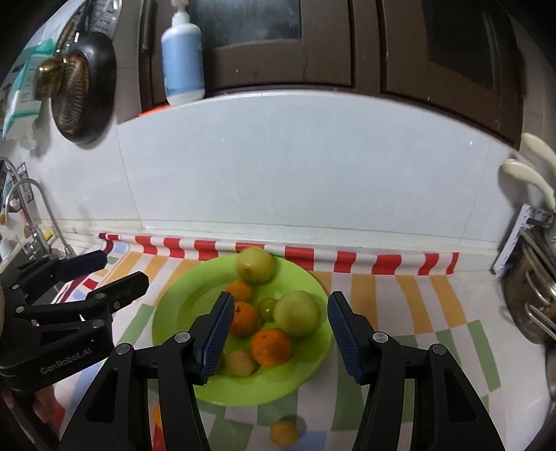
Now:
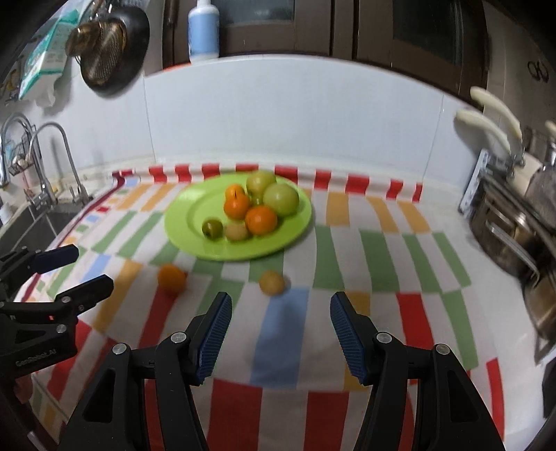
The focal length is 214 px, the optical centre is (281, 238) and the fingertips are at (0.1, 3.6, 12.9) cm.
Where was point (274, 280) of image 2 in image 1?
[287, 435]
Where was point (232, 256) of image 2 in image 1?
[237, 403]
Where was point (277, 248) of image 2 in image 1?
[290, 392]
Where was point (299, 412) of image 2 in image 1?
out of view
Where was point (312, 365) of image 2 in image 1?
out of view
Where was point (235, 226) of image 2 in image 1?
[238, 356]
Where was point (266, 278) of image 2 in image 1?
[278, 433]
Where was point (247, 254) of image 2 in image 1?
[254, 402]
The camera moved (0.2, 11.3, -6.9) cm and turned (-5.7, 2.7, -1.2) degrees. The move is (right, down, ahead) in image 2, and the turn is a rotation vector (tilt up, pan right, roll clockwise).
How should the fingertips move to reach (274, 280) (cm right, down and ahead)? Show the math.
Match in image 1: (287, 435)
Lens distortion: too large to triangulate
Depth by eye ≈ 20.5 cm
Right of the camera = (x - centre x) × depth / focal length = (274 - 281) × 20.5 / 214 = -0.7 cm
Down from the camera = (y - centre y) × depth / focal length = (280 - 238) × 20.5 / 214 = 4.0 cm
Offset = (right, down, depth) - fingertips = (-0.7, 4.0, 20.5) - (0.1, 3.6, 12.9) = (-0.8, 0.4, 7.6) cm
Would the fingertips close on that exact spot? no
